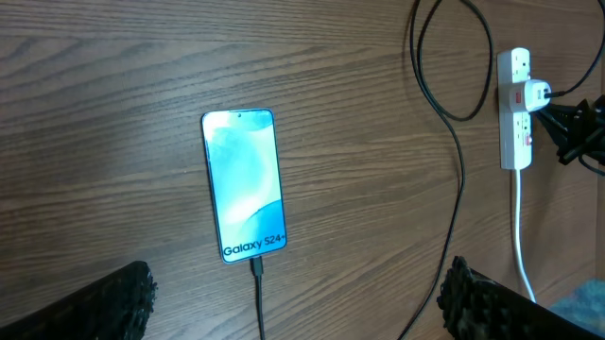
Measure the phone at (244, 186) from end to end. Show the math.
Actual span ≈ 15.6 cm
Edges: (236, 111), (252, 256)
Span in pixels = √((252 − 236)² + (256 − 111)²) = 146 px
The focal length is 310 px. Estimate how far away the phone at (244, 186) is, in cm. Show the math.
Distance = focal length × actual span / span in pixels = 310 × 15.6 / 146 = 33.1 cm
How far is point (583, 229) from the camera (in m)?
0.734
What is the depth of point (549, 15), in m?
0.591
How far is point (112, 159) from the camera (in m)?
0.274
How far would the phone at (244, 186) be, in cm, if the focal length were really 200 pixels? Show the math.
Distance = focal length × actual span / span in pixels = 200 × 15.6 / 146 = 21.4 cm
